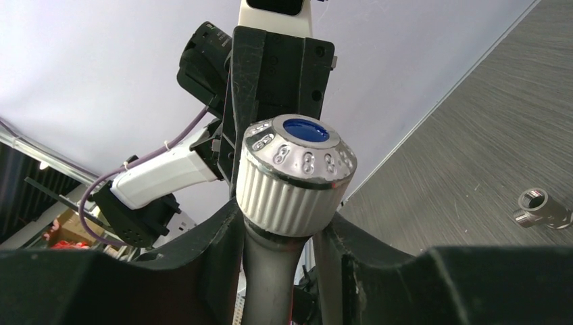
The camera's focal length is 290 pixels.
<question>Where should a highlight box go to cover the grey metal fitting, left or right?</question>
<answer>Right.</answer>
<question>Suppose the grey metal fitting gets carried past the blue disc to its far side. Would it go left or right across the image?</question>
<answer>Left.</answer>
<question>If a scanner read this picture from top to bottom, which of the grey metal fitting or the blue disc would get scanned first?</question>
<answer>The blue disc.</answer>
